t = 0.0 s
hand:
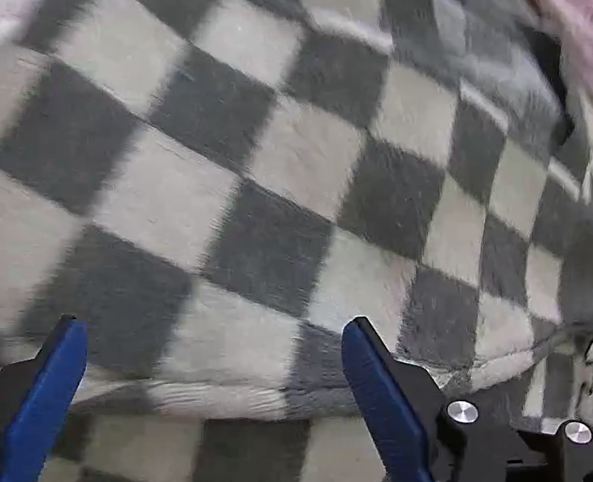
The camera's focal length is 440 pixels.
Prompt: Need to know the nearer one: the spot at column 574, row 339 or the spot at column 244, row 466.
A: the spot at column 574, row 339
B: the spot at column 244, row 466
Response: B

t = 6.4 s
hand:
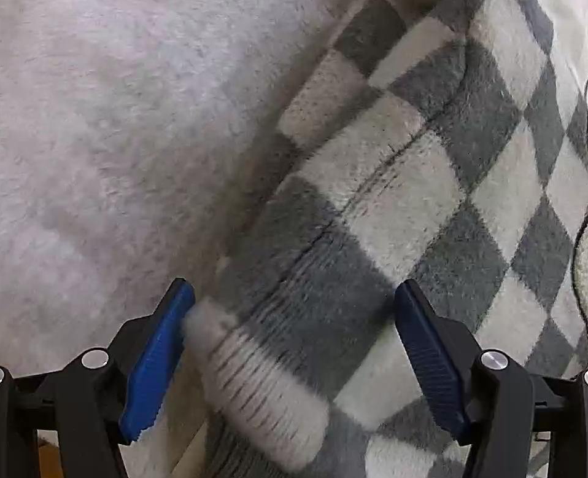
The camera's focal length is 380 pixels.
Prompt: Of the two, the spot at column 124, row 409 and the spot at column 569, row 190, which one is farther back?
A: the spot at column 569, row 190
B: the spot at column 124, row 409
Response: A

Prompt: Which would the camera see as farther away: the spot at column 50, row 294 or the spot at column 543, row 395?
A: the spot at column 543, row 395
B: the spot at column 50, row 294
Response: B

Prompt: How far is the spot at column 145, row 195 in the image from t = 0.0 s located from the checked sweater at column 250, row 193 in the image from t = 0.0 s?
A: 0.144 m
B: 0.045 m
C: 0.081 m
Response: B

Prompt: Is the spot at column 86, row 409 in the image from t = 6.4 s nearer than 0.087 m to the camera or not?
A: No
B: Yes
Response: B

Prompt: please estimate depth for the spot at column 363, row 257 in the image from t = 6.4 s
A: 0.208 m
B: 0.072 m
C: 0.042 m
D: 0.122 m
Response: D

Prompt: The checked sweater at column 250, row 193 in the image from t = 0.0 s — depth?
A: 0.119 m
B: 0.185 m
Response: B

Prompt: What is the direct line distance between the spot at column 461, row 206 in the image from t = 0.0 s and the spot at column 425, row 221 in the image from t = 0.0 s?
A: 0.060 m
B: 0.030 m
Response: B

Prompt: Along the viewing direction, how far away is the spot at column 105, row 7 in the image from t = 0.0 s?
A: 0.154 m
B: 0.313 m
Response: A

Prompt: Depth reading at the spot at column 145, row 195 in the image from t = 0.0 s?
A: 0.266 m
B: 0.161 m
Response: B

